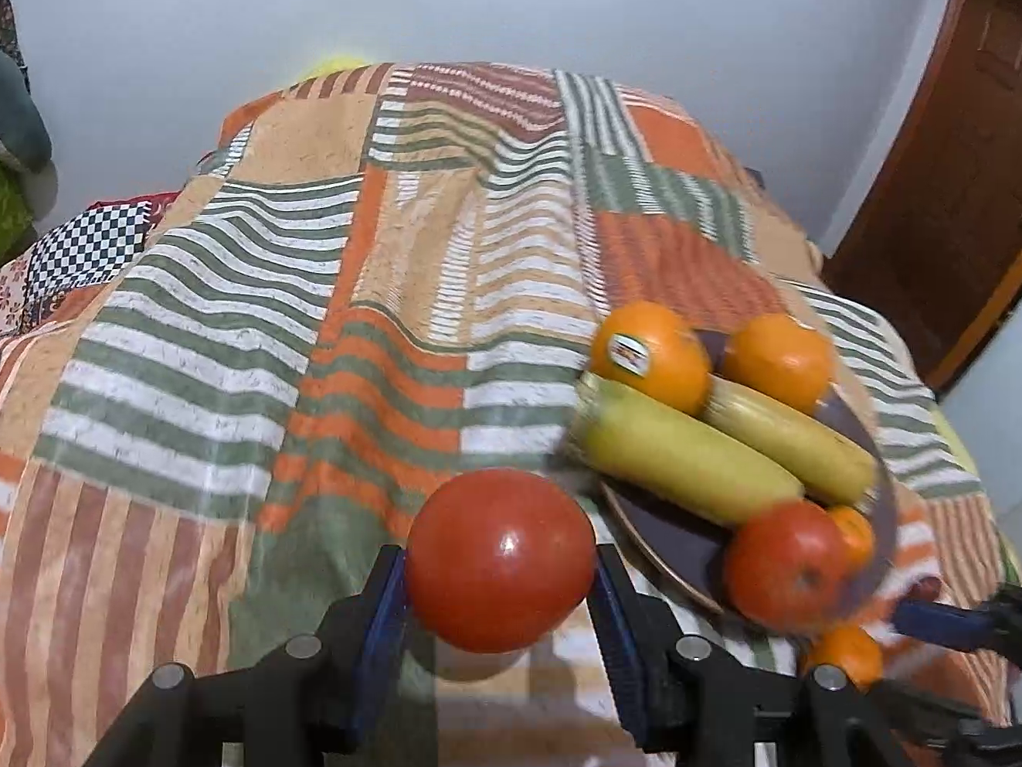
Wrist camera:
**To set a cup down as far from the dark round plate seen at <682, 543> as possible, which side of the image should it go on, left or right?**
left

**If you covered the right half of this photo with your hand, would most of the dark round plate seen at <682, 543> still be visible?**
no

